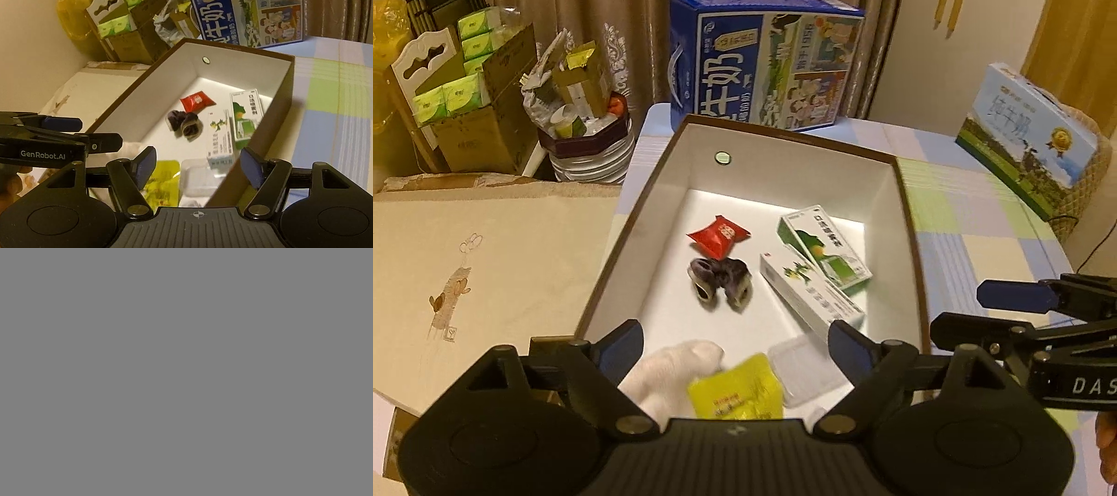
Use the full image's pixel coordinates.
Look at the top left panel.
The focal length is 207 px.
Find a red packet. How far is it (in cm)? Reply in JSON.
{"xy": [197, 101], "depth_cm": 41.7}
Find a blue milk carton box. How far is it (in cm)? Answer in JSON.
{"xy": [248, 5], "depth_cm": 43.4}
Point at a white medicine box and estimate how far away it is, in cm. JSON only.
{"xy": [219, 139], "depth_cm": 31.1}
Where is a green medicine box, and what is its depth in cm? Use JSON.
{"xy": [245, 114], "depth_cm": 35.3}
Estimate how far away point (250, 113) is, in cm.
35.3
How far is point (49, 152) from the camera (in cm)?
11.3
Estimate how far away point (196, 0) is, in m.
0.43
